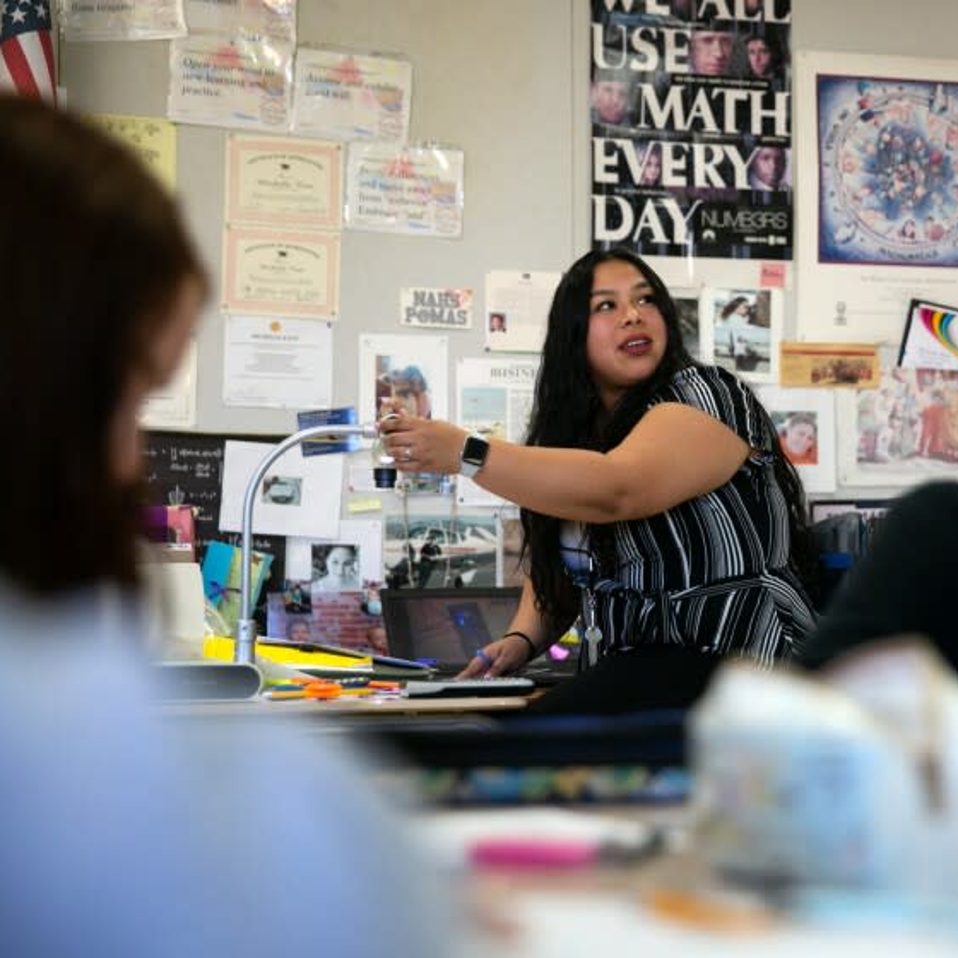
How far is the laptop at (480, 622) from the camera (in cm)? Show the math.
Opposite edges: (393, 656), (556, 654)
Actual size ≈ 31.2 cm
Size in the image = √((556 − 393)² + (656 − 654)²) = 163 px
Focal length ≈ 1580 px
Distance = focal length × actual size / size in the image = 1580 × 31.2 / 163 = 302.4 cm
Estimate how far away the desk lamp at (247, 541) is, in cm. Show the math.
Opposite edges: (367, 425), (235, 662)
Actual size ≈ 42.3 cm
Size in the image = √((367 − 235)² + (662 − 425)²) = 271 px
Distance = focal length × actual size / size in the image = 1580 × 42.3 / 271 = 246.6 cm
